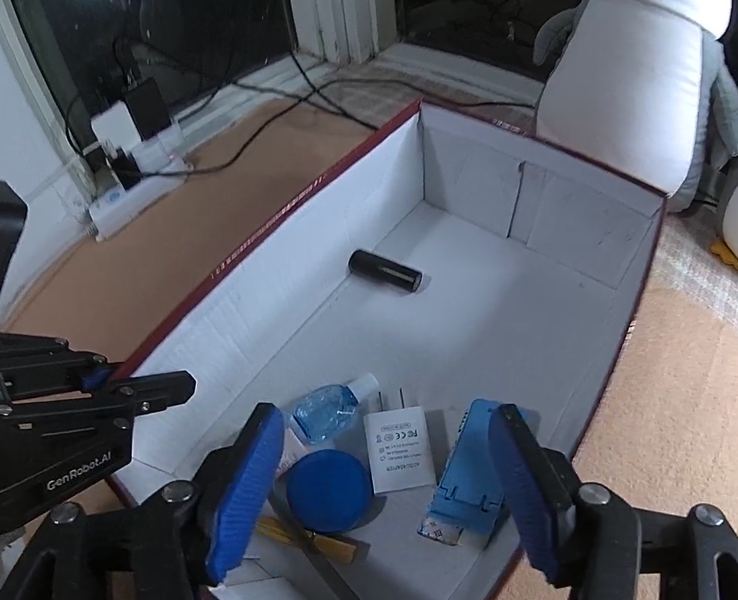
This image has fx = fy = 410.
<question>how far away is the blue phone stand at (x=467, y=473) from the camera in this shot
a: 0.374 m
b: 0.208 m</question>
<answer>b</answer>
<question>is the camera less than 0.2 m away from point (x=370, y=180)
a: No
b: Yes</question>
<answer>a</answer>
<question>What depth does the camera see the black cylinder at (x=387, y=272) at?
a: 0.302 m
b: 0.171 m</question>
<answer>a</answer>
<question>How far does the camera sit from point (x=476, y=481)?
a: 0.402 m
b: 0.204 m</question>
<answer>b</answer>
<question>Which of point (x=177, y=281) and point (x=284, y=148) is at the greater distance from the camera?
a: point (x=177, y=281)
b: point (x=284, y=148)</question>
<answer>b</answer>
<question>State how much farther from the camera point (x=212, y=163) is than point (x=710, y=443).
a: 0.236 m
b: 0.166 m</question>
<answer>a</answer>
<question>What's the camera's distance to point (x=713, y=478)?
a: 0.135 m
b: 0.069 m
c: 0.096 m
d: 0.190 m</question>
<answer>d</answer>
